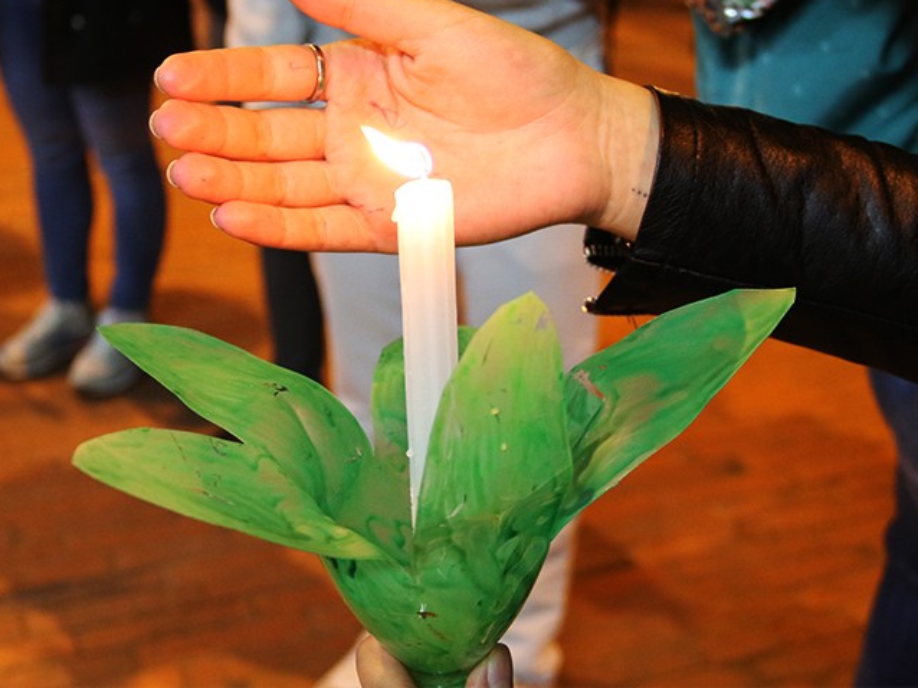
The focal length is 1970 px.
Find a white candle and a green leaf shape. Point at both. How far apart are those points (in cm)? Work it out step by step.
White candle: at (423, 291), depth ≈ 77.3 cm
Green leaf shape: at (469, 495), depth ≈ 76.8 cm
Difference in the image plane ≈ 8.2 cm
Depth difference = 77.3 - 76.8 = 0.5 cm
Straight-line distance = √(difference in the image plane² + depth difference²) = √(8.2² + 0.5²) = 8.2 cm
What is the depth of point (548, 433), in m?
0.771
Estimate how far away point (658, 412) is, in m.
0.787
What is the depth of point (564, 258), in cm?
134.6
